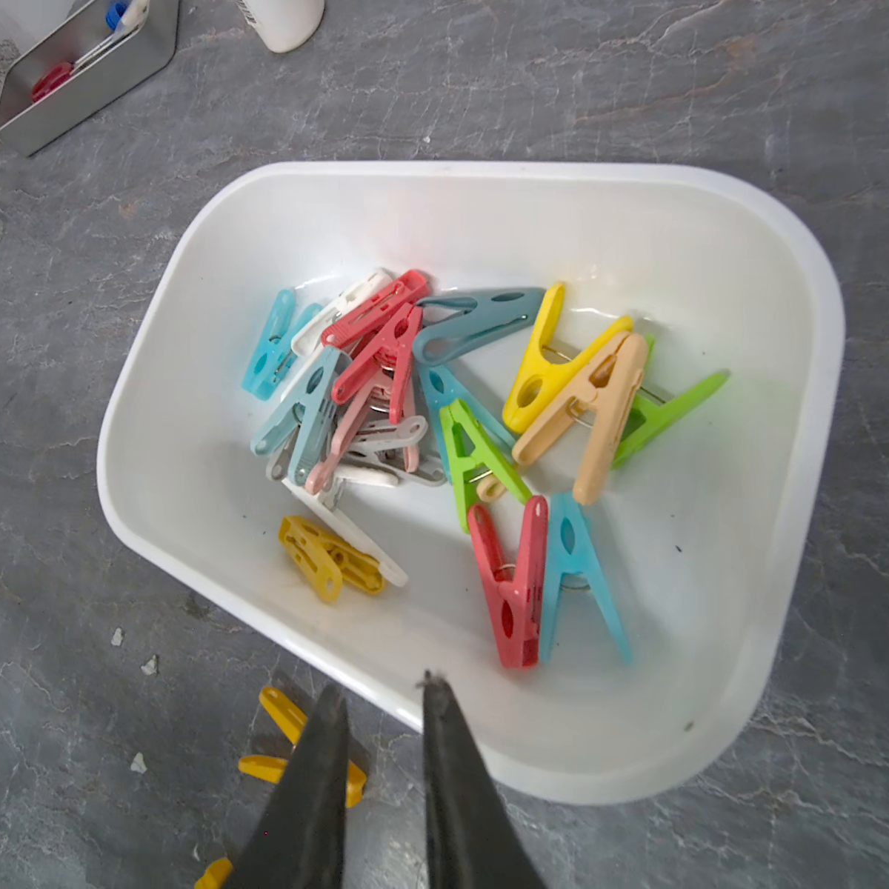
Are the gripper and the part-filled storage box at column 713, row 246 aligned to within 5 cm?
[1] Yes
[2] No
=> [2]
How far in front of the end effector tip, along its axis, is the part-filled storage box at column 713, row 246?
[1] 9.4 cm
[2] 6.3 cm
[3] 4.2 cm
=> [1]
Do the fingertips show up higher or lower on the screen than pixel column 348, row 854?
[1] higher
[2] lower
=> [1]
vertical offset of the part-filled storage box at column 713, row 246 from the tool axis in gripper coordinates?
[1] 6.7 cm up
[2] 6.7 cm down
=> [1]
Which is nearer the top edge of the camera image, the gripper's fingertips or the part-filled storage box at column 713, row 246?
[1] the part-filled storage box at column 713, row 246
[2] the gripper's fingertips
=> [1]
